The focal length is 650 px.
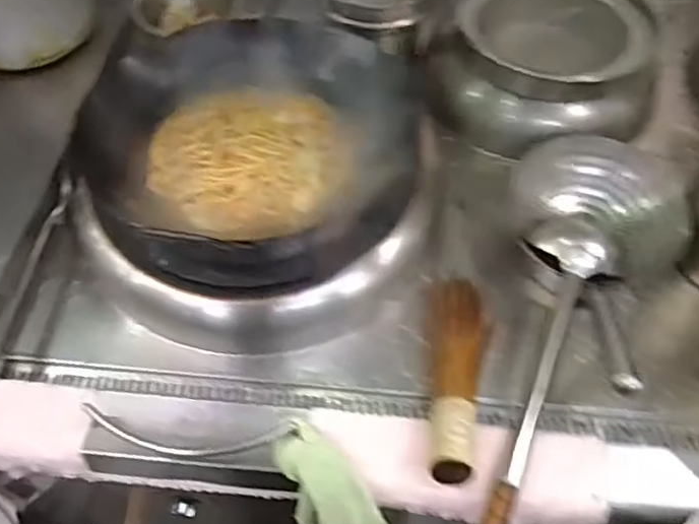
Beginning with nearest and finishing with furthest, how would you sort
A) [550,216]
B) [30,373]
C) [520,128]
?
[30,373]
[550,216]
[520,128]

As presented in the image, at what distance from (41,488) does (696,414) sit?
39.48 inches

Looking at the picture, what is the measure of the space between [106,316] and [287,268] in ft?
0.920

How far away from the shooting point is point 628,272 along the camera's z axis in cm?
100.3

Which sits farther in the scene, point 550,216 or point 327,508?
point 550,216

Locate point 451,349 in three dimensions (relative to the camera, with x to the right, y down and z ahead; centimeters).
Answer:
(12.3, 10.8, 80.6)

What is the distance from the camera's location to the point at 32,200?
3.076ft

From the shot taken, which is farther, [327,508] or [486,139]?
[486,139]

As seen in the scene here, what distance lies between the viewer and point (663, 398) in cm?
89.1

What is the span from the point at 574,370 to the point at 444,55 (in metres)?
0.582

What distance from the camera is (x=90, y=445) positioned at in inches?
28.44

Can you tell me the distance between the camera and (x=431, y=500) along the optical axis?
0.715 m

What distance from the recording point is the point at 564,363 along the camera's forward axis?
911mm

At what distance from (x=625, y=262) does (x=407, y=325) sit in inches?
13.87

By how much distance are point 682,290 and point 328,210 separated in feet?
1.819

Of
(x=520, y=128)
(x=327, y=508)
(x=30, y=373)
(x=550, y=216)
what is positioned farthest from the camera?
(x=520, y=128)

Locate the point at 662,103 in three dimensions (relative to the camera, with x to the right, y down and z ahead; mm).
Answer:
(555, -283, 1222)

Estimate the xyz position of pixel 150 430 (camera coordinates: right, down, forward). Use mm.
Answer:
(-239, 202, 758)

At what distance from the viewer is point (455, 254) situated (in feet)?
3.097

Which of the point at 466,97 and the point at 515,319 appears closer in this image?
the point at 515,319

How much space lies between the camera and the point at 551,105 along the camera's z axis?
1132 millimetres

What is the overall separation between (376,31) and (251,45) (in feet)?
1.131

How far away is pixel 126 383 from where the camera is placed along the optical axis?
826mm
